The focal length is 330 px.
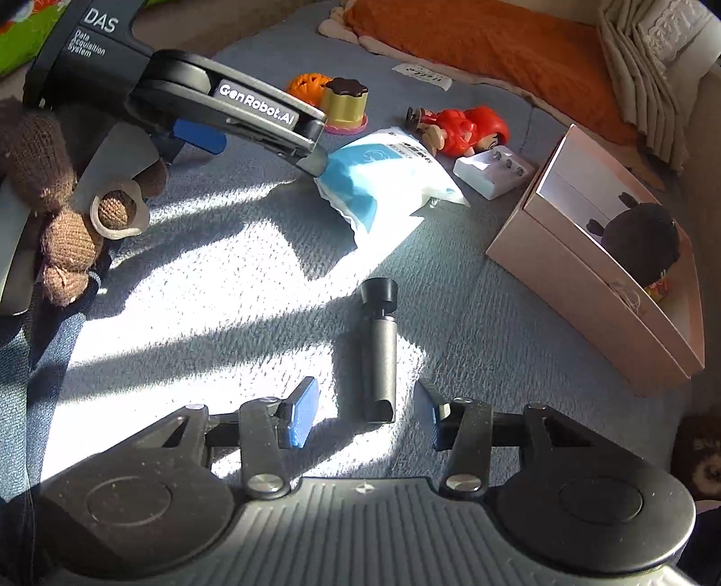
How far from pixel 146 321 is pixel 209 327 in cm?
4.4

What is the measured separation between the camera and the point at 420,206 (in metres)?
0.258

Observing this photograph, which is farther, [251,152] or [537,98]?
[537,98]

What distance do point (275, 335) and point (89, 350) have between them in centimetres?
12.7

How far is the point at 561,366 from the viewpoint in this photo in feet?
0.683

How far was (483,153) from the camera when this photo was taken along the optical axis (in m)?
0.301

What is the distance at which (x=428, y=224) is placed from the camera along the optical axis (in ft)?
0.845

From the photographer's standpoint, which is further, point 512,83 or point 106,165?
point 512,83

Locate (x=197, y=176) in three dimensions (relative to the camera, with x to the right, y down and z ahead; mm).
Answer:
(-139, -106, 241)

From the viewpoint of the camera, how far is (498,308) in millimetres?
224

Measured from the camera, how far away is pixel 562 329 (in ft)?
0.735

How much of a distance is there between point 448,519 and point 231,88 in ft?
0.499

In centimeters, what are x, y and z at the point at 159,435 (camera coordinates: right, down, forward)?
(-5.1, 3.3, 6.8)

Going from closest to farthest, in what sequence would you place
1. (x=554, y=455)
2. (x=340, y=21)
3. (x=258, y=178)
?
(x=554, y=455)
(x=258, y=178)
(x=340, y=21)

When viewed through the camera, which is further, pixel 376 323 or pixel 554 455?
pixel 376 323

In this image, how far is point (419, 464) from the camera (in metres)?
0.168

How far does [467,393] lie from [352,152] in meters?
0.178

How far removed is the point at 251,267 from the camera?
211 millimetres

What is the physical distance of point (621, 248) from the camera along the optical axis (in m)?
0.237

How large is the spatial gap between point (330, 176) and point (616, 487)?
0.223 metres

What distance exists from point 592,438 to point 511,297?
17.7 centimetres

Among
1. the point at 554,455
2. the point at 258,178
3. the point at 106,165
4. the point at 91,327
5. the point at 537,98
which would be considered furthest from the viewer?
the point at 537,98

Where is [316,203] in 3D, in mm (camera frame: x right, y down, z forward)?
(-37, -76, 247)
